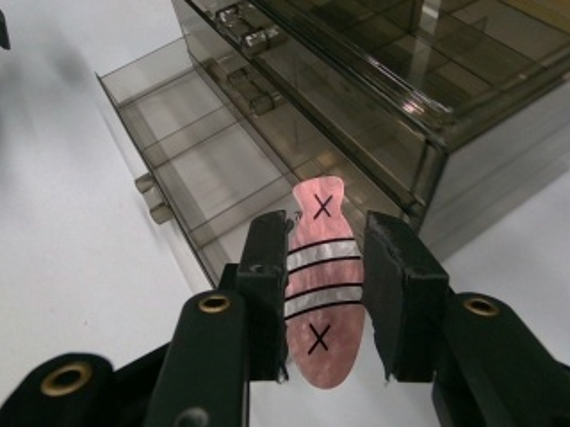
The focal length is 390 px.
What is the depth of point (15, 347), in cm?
19.7
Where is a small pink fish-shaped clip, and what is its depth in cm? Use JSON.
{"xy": [325, 312], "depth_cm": 8.7}
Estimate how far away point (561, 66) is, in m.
0.12
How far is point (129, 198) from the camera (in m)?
0.24
